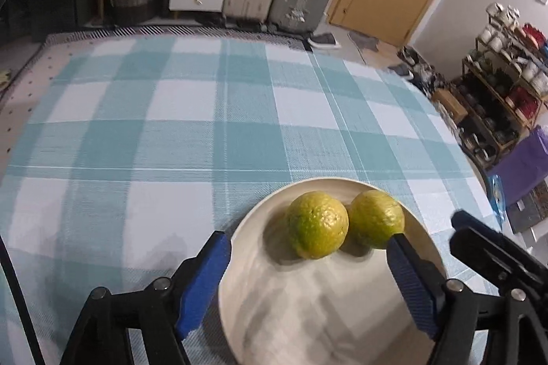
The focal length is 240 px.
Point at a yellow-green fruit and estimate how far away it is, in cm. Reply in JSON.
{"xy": [316, 217], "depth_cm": 15.7}
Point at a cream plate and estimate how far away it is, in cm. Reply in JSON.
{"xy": [325, 334], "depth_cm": 15.1}
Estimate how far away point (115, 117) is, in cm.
19.4
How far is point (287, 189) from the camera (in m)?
0.19
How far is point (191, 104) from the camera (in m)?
0.24
